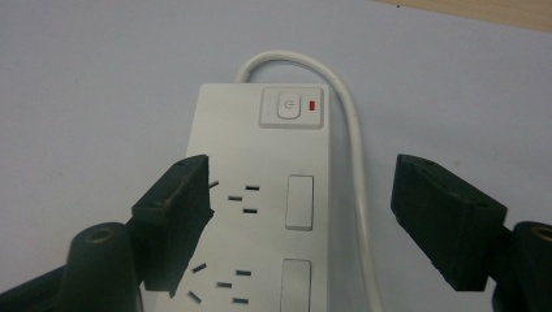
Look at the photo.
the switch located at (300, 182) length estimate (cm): 2.9
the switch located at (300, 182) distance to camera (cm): 15.5
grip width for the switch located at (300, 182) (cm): 1.3
